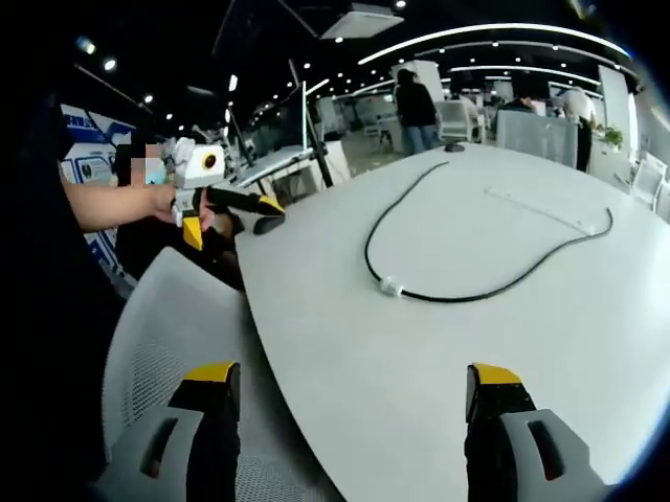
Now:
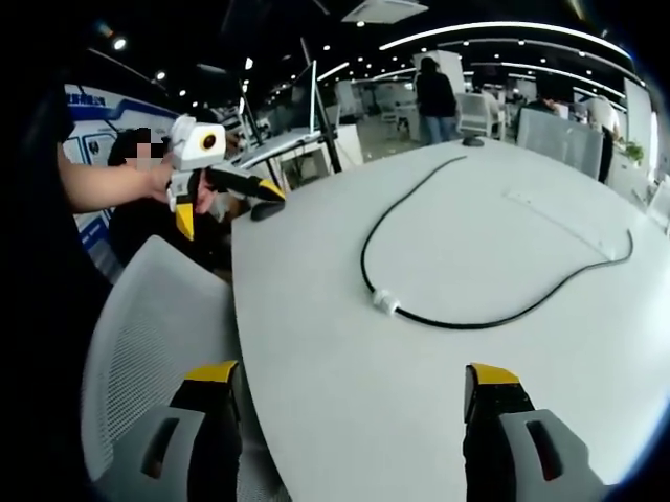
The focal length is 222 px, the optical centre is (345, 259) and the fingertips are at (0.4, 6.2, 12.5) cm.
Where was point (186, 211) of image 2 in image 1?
[194, 224]
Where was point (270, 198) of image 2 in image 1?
[270, 213]
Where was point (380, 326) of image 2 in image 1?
[388, 309]
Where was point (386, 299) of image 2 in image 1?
[392, 284]
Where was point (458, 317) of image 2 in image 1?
[454, 292]
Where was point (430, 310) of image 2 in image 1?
[431, 288]
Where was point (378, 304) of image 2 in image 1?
[385, 289]
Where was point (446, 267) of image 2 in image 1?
[440, 254]
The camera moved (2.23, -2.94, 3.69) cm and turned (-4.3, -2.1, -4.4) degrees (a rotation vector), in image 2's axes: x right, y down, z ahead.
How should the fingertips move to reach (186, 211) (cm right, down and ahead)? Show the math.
Match in image 1: (194, 224)
Lens distortion: too large to triangulate
Depth ≈ 22.9 cm
Right of the camera ≈ -20.4 cm
Down from the camera ≈ -6.2 cm
From the fingertips = (right, down, depth) - fingertips = (-20.4, -6.2, 22.9) - (0.4, 6.2, 12.5) = (-20.8, -12.4, 10.4) cm
Between the fingers? no
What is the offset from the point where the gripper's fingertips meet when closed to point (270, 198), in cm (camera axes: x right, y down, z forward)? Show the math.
Match in image 1: (270, 213)
Lens distortion: too large to triangulate
Depth ≈ 30.9 cm
Right of the camera ≈ -11.1 cm
Down from the camera ≈ -9.2 cm
From the fingertips = (right, down, depth) - fingertips = (-11.1, -9.2, 30.9) - (0.4, 6.2, 12.5) = (-11.5, -15.4, 18.4) cm
Between the fingers? no
